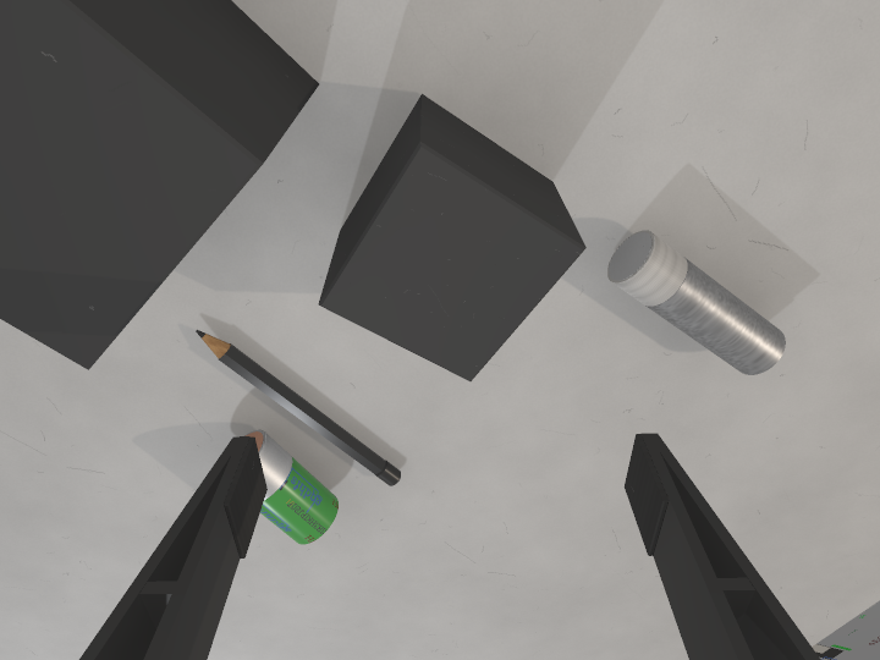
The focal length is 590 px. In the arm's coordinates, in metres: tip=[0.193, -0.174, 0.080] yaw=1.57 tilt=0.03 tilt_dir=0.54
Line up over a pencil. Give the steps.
Pencil: at (301, 408)
Going straight down, the gripper lands at: (439, 288)
Offset right in the image: about -0.057 m
Offset up in the image: about -0.081 m
Image right, in the arm's axes = (cos(yaw), sin(yaw)) = (cos(1.57), sin(1.57)) = (0.001, 1.000)
Image up, in the arm's axes = (-sin(yaw), cos(yaw)) = (-1.000, 0.001)
Move = offset right * image right + offset up * image up = -0.057 * (0.001, 1.000) + (-0.081) * (-1.000, 0.001) = (0.081, -0.057) m
New position = tip + move = (0.193, -0.174) + (0.081, -0.057) = (0.274, -0.231) m
Distance to move = sqrt(0.081^2 + (-0.057)^2) = 0.099 m
Lined up before moving (within 0.02 m)? 0.099 >= 0.02, so no
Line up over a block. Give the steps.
Block: at (449, 243)
Going straight down, the gripper lands at: (439, 288)
Offset right in the image: about 0.003 m
Offset up in the image: about 0.013 m
Image right, in the arm's axes = (cos(yaw), sin(yaw)) = (cos(1.57), sin(1.57)) = (0.001, 1.000)
Image up, in the arm's axes = (-sin(yaw), cos(yaw)) = (-1.000, 0.001)
Move = offset right * image right + offset up * image up = 0.003 * (0.001, 1.000) + 0.013 * (-1.000, 0.001) = (-0.013, 0.003) m
New position = tip + move = (0.193, -0.174) + (-0.013, 0.003) = (0.180, -0.171) m
Distance to move = sqrt((-0.013)^2 + 0.003^2) = 0.013 m
Lined up before moving (within 0.02 m)? 0.013 < 0.02, so yes
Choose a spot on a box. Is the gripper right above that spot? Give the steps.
Box: at (124, 150)
Going straight down, the gripper lands at: (439, 288)
Offset right in the image: about -0.061 m
Offset up in the image: about 0.046 m
Image right, in the arm's axes = (cos(yaw), sin(yaw)) = (cos(1.57), sin(1.57)) = (0.001, 1.000)
Image up, in the arm's axes = (-sin(yaw), cos(yaw)) = (-1.000, 0.001)
Move = offset right * image right + offset up * image up = -0.061 * (0.001, 1.000) + 0.046 * (-1.000, 0.001) = (-0.046, -0.061) m
New position = tip + move = (0.193, -0.174) + (-0.046, -0.061) = (0.147, -0.235) m
Distance to move = sqrt((-0.046)^2 + (-0.061)^2) = 0.076 m
Lined up (within 0.02 m)? 0.076 >= 0.02, so no
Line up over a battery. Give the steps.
Battery: at (696, 303)
Going straight down, the gripper lands at: (439, 288)
Offset right in the image: about 0.087 m
Offset up in the image: about -0.026 m
Image right, in the arm's axes = (cos(yaw), sin(yaw)) = (cos(1.57), sin(1.57)) = (0.001, 1.000)
Image up, in the arm's axes = (-sin(yaw), cos(yaw)) = (-1.000, 0.001)
Move = offset right * image right + offset up * image up = 0.087 * (0.001, 1.000) + (-0.026) * (-1.000, 0.001) = (0.026, 0.087) m
New position = tip + move = (0.193, -0.174) + (0.026, 0.087) = (0.219, -0.087) m
Distance to move = sqrt(0.026^2 + 0.087^2) = 0.091 m
Lined up before moving (within 0.02 m)? 0.091 >= 0.02, so no
